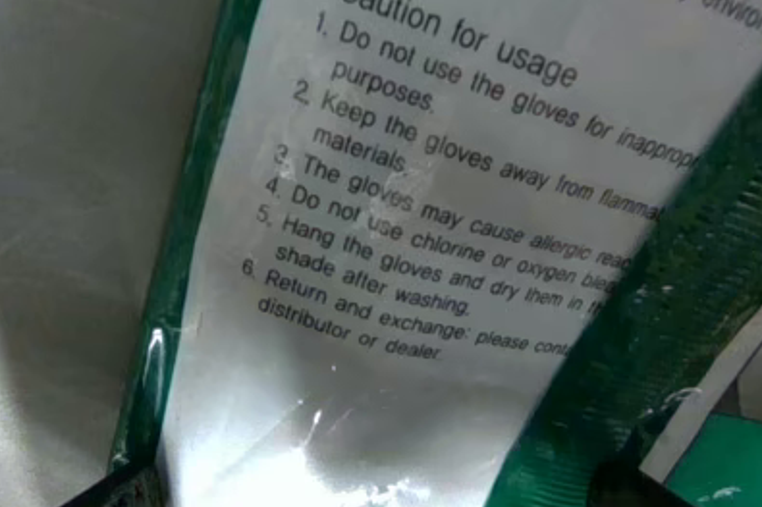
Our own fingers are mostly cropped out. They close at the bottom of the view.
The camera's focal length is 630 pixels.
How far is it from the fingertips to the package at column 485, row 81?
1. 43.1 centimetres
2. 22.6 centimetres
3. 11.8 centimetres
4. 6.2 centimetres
4
